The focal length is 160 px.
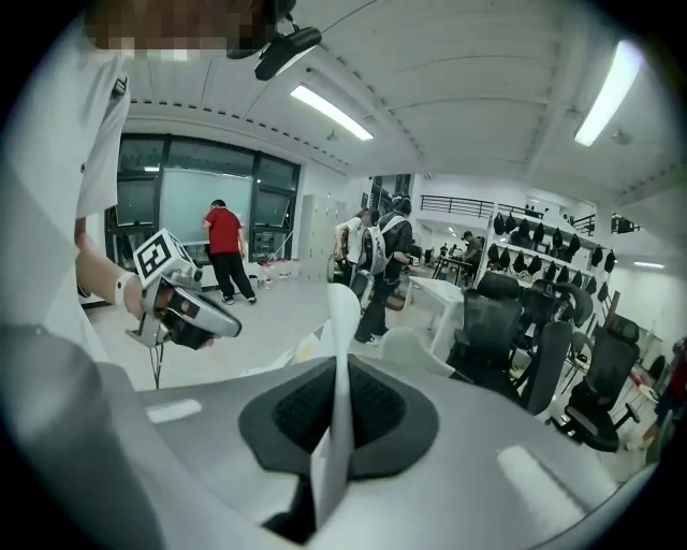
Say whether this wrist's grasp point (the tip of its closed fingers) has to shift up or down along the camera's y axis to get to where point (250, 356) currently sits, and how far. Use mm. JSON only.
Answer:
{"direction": "down", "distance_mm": 722}

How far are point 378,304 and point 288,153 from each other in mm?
3306

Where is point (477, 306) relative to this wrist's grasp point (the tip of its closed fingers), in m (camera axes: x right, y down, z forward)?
(1.079, 0.192, 0.947)

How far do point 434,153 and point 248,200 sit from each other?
11.802 ft

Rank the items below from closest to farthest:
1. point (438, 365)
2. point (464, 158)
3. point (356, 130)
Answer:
point (438, 365), point (356, 130), point (464, 158)

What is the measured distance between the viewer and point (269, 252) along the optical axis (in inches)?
136.26

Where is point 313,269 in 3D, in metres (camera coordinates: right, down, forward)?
(-0.600, -0.144, 3.461)

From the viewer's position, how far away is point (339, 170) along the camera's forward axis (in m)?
3.575

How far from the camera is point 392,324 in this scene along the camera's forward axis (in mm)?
2253

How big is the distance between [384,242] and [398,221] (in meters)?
0.219

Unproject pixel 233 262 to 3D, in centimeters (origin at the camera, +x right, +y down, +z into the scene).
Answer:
(-148.5, -18.1, 198.0)

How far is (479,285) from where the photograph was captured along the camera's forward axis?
106.0 cm

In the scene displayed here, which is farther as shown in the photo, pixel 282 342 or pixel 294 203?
pixel 294 203

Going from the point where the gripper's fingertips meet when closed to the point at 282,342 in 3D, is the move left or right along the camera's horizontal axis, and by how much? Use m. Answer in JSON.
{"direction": "left", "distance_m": 0.632}

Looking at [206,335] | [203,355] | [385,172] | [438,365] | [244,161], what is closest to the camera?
[206,335]

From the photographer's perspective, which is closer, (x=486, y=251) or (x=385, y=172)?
(x=486, y=251)

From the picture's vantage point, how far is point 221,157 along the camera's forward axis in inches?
85.38

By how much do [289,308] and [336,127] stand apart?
2.994 metres

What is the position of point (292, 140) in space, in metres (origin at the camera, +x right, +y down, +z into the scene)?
(-0.961, -2.652, 2.550)

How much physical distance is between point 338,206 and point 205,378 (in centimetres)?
361.8

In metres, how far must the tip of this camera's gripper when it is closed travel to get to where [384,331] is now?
1.963

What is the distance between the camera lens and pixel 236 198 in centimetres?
260.8

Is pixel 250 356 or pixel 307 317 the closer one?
pixel 250 356

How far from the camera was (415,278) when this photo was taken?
195.4cm

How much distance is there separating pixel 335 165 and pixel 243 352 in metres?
4.051

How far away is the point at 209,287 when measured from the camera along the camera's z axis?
93.44 inches

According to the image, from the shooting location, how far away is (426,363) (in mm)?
715
